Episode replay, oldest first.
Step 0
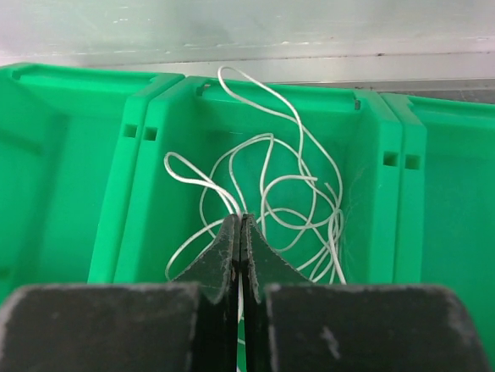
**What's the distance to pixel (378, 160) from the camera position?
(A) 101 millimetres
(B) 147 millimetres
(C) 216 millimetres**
(B)

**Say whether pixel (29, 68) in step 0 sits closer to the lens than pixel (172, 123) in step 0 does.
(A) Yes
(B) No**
(B)

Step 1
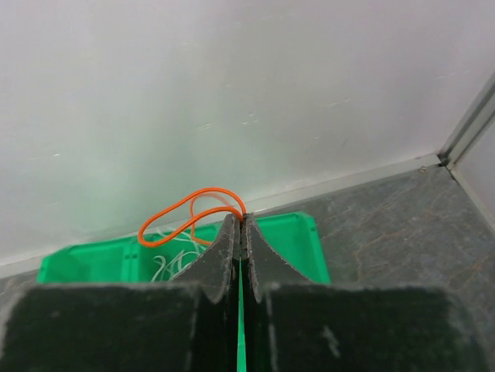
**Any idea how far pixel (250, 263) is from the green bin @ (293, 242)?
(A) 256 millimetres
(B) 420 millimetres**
(B)

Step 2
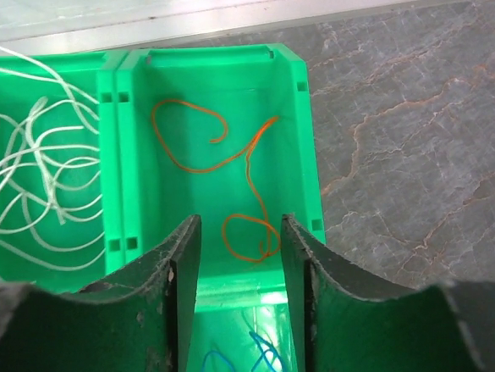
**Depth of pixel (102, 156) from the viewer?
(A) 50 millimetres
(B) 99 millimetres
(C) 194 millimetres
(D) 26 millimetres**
(C)

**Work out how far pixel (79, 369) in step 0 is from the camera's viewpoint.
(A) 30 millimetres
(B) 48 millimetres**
(A)

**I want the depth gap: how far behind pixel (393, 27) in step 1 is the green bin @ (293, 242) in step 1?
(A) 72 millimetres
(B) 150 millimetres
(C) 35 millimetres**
(B)

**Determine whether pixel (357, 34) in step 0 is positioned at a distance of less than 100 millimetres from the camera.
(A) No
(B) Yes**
(A)

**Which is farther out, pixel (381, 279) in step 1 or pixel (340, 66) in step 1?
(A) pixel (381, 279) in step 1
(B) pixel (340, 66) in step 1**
(A)

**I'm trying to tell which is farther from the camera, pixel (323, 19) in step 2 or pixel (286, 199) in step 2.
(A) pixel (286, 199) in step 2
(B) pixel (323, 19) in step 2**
(B)

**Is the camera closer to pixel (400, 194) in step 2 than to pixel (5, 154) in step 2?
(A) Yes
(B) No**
(B)

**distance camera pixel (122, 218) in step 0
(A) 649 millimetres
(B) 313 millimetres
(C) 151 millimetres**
(C)

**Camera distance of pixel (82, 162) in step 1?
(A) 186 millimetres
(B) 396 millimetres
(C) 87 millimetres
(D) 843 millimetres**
(B)

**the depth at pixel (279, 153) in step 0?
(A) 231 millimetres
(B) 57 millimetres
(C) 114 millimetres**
(A)

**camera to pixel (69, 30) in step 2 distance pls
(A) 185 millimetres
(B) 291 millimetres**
(B)

